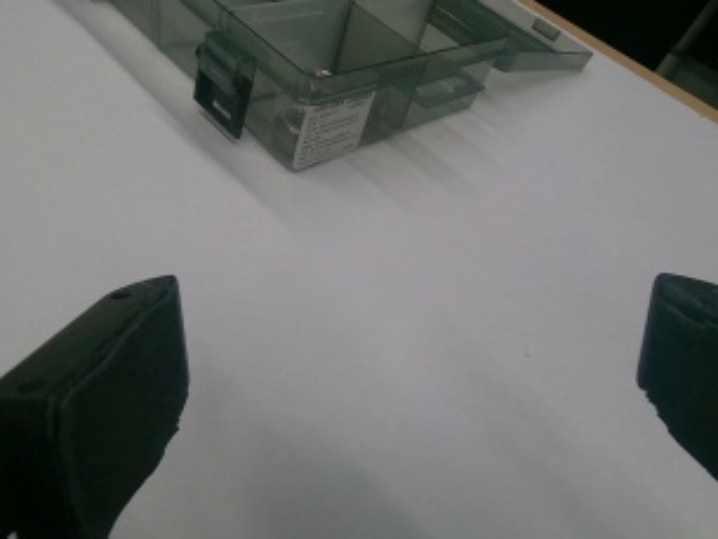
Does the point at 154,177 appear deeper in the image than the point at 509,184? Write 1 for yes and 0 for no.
0
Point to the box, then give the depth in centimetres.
328,52, 23.2 centimeters
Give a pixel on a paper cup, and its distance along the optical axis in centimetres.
This image doesn't seem to have a paper cup in it.
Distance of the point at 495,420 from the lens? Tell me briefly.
Maybe 15.1 centimeters.
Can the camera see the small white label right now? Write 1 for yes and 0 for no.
1
